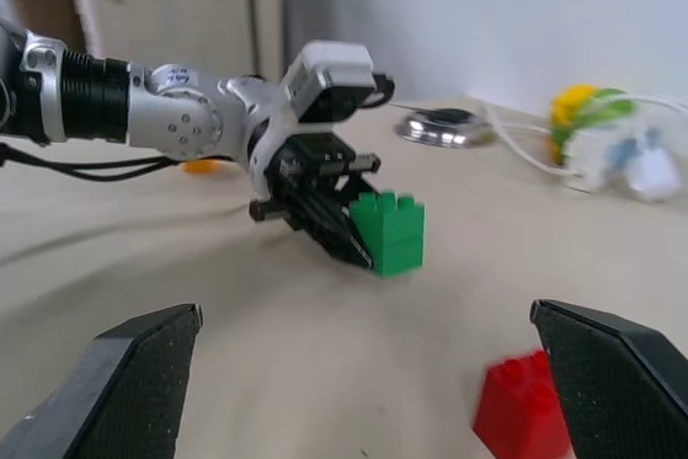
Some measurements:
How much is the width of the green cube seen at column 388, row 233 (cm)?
4.4 centimeters
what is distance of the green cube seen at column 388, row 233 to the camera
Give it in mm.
311 millimeters
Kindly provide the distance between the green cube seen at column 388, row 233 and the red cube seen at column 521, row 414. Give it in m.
0.150 meters
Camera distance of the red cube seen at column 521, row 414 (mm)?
194 millimeters
